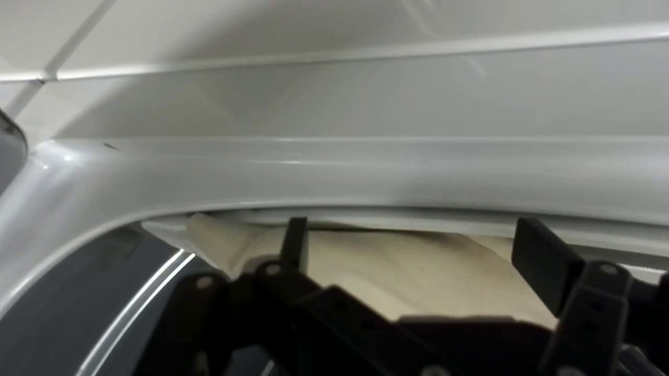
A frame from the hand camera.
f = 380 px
- Find the real distance, not the image one, between the surface at (627, 279) and the surface at (499, 175).
- 79 millimeters.
- Estimate how far from the lens the surface at (495, 218) is.
- 187 millimeters.
- how far away is the surface at (596, 203) from the surface at (457, 180)
- 60 millimeters.
